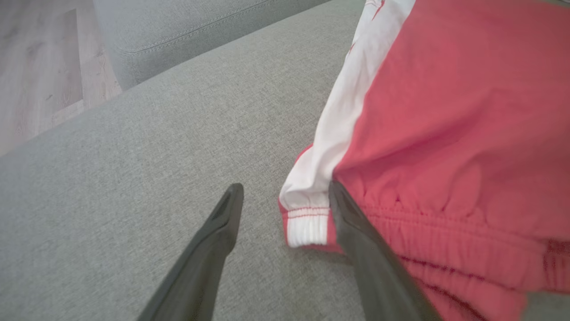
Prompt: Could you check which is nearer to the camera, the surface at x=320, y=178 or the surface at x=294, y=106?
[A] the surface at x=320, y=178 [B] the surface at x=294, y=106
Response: A

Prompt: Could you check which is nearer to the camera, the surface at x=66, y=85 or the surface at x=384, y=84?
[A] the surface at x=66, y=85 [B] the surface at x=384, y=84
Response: B

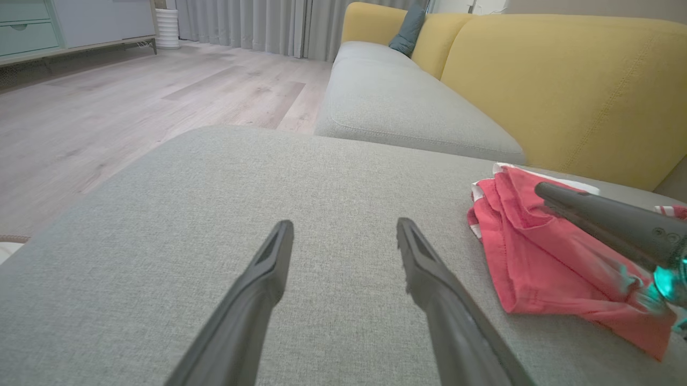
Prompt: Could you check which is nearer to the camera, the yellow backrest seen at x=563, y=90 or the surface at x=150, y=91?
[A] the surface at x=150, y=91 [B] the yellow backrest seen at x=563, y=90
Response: B

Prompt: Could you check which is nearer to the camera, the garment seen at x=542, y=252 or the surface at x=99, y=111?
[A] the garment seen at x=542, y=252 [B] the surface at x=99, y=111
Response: A

